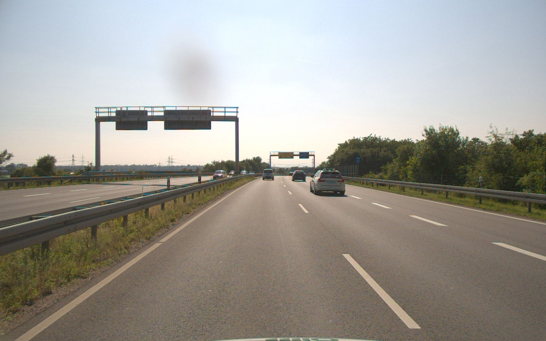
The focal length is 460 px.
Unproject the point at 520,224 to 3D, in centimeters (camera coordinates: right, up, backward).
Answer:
(751, -167, -1418)

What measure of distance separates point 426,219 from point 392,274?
28.2 feet

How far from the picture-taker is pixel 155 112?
51.2 m

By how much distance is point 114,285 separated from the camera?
600cm

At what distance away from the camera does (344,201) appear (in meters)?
22.7

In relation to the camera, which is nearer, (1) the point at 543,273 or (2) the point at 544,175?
(1) the point at 543,273

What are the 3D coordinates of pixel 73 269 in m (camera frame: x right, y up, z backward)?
(-2.89, -1.38, -6.50)

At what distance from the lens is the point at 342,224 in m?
13.2

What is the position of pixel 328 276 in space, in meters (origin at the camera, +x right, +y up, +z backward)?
(0.74, -1.51, -6.70)

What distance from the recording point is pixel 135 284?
19.9ft

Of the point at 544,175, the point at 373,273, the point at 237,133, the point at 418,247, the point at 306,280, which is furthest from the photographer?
the point at 237,133

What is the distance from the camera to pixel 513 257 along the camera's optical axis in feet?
27.9

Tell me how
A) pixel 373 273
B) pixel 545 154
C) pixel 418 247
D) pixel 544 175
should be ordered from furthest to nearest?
pixel 545 154
pixel 544 175
pixel 418 247
pixel 373 273

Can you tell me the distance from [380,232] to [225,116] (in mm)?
41125

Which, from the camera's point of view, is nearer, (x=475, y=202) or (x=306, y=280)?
(x=306, y=280)

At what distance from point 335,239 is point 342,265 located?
110 inches

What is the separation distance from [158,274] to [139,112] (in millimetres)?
46695

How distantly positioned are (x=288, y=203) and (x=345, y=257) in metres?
12.7

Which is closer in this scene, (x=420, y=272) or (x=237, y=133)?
(x=420, y=272)

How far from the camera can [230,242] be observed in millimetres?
9558

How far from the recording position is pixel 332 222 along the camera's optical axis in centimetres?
1363

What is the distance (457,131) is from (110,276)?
29.8m

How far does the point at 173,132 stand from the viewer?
2007 inches
